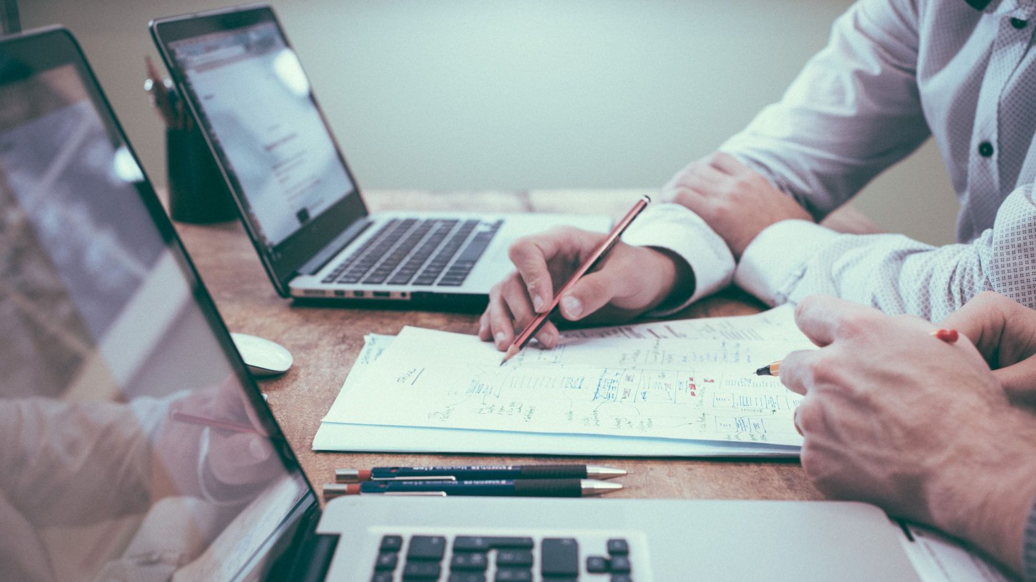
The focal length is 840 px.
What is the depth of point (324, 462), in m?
0.45
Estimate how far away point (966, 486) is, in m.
0.38
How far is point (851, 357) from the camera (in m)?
0.42
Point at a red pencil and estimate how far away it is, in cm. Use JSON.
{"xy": [577, 277], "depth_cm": 55.9}
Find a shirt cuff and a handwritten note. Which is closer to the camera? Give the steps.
Shirt cuff: at (685, 246), depth ≈ 63.2 cm
Handwritten note: at (577, 389), depth ≈ 48.7 cm
Compare the depths: 48.7 < 63.2
Closer to the camera: handwritten note
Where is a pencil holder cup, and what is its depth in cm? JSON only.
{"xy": [195, 179], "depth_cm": 81.3}
